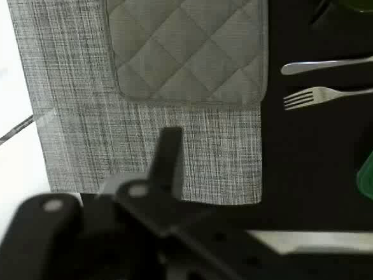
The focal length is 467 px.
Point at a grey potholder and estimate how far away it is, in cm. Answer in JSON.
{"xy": [187, 22], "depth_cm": 57.6}
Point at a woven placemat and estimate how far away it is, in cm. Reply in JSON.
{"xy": [64, 57], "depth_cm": 62.5}
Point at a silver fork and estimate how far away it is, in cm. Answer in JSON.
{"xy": [350, 93], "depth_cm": 56.8}
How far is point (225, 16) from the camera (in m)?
0.56
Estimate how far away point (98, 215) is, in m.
0.11
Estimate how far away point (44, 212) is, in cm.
10.4
